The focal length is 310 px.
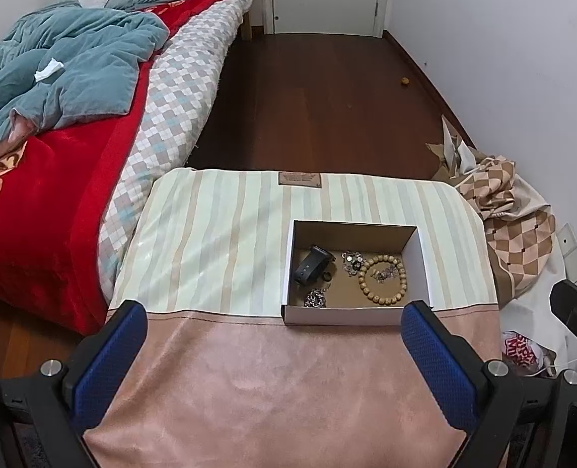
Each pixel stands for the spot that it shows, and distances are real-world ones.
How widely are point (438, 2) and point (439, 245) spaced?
60.72 inches

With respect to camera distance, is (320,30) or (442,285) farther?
(320,30)

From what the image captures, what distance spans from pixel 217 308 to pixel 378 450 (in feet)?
0.951

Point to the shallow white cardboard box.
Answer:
(353, 313)

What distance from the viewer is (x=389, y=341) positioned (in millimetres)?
388

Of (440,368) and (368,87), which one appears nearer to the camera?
(440,368)

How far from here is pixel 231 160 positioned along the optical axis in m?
1.221

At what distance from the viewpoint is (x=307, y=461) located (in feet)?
0.988

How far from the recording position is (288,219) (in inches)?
19.47

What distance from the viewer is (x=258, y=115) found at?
4.576 ft

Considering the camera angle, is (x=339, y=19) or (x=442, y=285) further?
(x=339, y=19)

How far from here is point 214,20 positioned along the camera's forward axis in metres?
1.029

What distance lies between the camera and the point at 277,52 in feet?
6.008

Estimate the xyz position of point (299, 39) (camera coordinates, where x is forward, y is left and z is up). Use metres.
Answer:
(1.965, -0.101, 1.439)

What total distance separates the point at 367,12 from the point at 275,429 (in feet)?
8.409

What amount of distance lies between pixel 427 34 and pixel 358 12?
2.521 ft

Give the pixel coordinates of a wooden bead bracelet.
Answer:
[382,278]

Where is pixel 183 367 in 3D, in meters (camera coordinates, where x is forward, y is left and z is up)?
(0.362, 0.135, -0.178)

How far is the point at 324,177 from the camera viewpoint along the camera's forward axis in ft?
1.799
